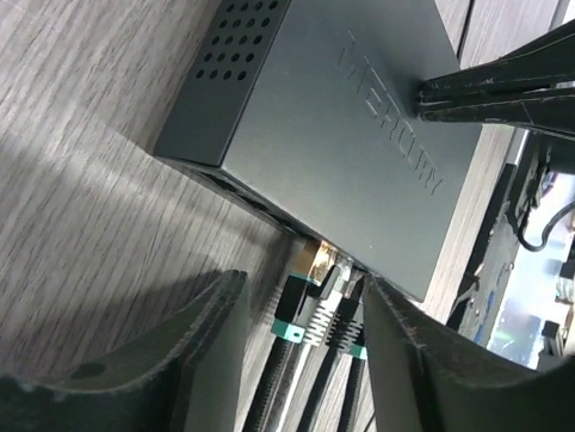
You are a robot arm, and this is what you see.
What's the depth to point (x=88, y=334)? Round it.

0.12 m

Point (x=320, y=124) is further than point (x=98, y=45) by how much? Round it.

0.03 m

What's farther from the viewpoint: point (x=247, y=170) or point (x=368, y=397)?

Point (x=368, y=397)

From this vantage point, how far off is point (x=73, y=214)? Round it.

0.11 m

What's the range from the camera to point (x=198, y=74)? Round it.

0.12 m

